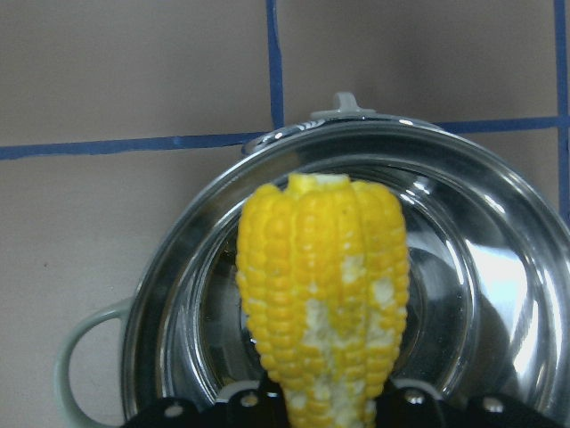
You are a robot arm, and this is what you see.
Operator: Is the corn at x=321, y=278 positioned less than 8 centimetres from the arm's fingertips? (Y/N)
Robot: Y
